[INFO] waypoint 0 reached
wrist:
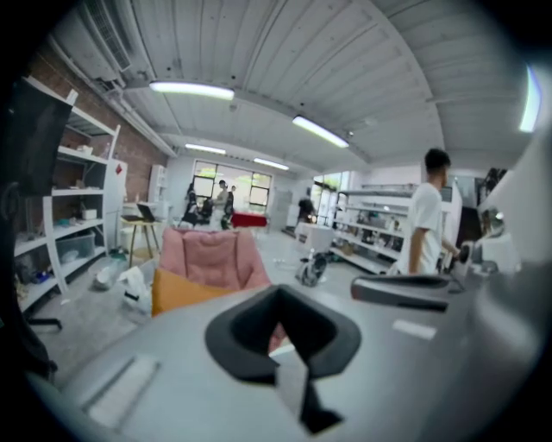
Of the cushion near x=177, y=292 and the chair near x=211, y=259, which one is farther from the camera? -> the chair
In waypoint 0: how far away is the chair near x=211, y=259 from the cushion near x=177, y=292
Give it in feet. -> around 1.2 ft
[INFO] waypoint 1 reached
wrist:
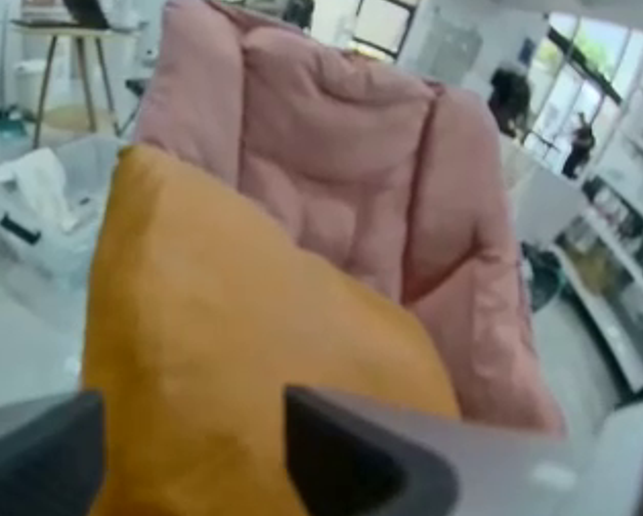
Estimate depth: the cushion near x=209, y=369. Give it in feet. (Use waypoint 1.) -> around 0.4 ft
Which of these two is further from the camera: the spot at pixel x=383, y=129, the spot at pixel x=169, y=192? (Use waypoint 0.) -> the spot at pixel x=169, y=192
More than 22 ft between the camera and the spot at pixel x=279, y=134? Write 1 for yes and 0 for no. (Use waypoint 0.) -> 0
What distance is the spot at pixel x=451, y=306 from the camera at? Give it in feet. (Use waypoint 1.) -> around 1.8 ft
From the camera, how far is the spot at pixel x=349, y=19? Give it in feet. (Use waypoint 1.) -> around 12.6 ft
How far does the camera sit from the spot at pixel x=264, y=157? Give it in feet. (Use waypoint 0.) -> around 14.9 ft
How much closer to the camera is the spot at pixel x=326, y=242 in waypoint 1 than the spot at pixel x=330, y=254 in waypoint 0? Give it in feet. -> 8.7 ft
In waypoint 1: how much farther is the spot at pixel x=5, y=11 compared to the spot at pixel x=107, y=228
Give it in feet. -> around 2.2 ft
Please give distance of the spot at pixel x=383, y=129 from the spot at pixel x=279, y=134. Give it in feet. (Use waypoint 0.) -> around 7.4 ft
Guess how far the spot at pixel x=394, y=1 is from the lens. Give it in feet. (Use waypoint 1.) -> around 13.6 ft
